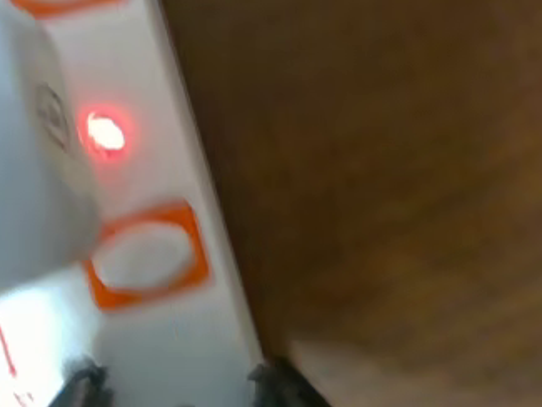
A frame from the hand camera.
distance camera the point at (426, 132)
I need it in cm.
That's 11.7 centimeters.
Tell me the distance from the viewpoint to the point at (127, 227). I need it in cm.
9.5 centimeters.
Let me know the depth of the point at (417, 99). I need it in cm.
That's 11.6 centimeters.
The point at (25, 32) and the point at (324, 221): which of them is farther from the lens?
The point at (324, 221) is the more distant one.
